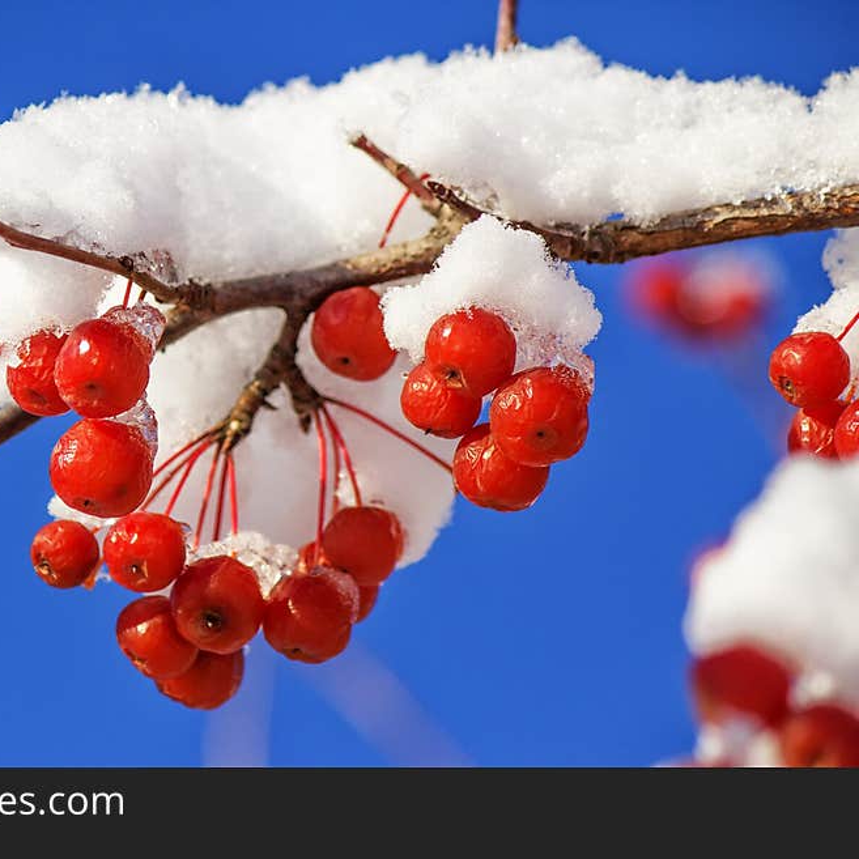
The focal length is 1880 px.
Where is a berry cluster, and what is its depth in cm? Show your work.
Location: (513, 411)
Endpoints: (432, 327), (547, 481)
Span in the image = √((547 - 432)² + (481 - 327)²) = 192 px
True span ≈ 2.0 cm
Distance from the camera = focal length × true span / span in the image = 1880 × 2.0 / 192 = 19.6 cm
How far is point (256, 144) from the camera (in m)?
0.25
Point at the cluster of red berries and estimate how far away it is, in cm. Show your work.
Location: (225, 595)
Endpoints: (45, 579), (377, 592)
Span in the image = √((377 - 45)² + (592 - 579)²) = 332 px
True span ≈ 3.9 cm
Distance from the camera = focal length × true span / span in the image = 1880 × 3.9 / 332 = 22.1 cm
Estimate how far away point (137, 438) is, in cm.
20.4
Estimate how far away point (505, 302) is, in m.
0.20
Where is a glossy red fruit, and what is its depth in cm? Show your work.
Location: (101, 468)
Endpoints: (51, 460), (151, 475)
Span in the image = √((151 - 51)² + (475 - 460)²) = 101 px
True span ≈ 1.1 cm
Distance from the camera = focal length × true span / span in the image = 1880 × 1.1 / 101 = 20.5 cm
